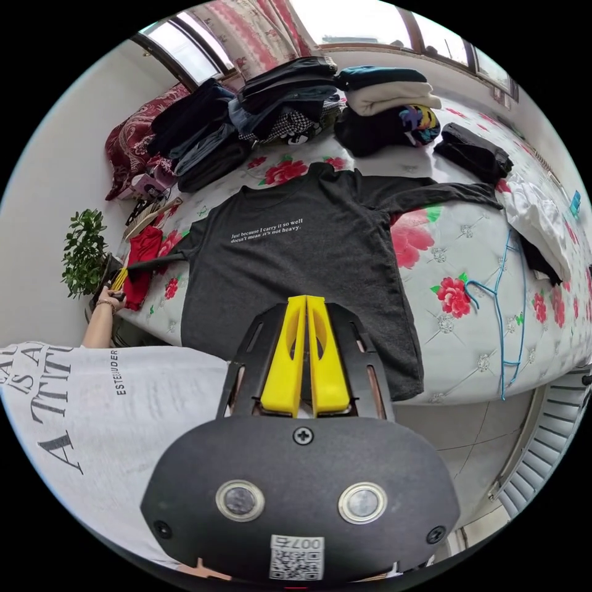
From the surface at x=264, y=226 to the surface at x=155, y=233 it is 55.8 cm.
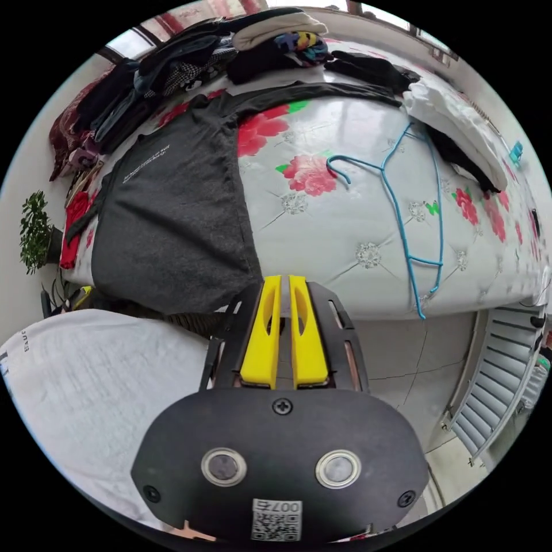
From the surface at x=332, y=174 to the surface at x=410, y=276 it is 17.5 cm.
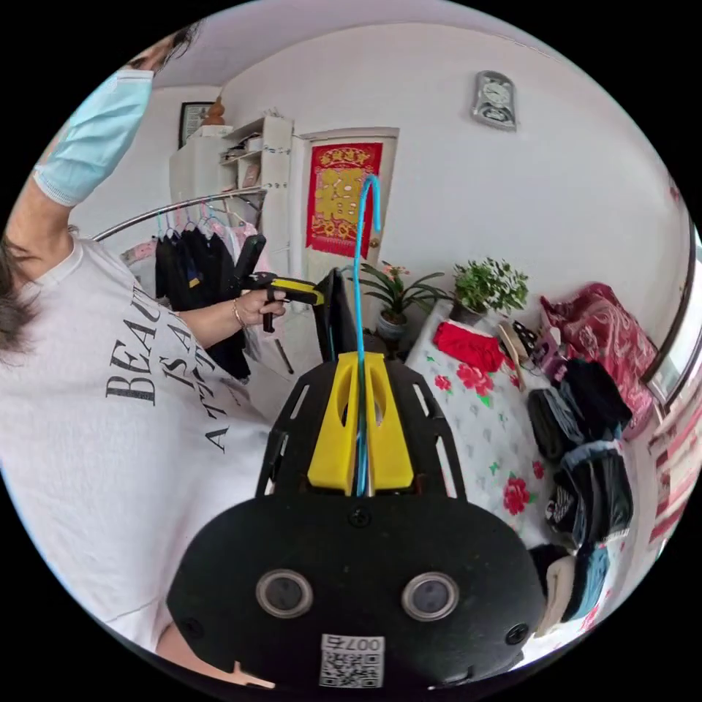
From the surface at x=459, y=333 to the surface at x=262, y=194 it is 133.2 cm.
